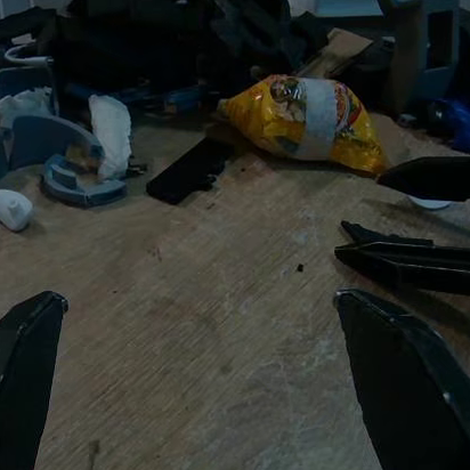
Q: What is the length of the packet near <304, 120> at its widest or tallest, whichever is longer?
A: 11.9 cm.
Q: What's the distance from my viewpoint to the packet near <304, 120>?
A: 32.5 cm.
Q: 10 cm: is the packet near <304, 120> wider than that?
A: No.
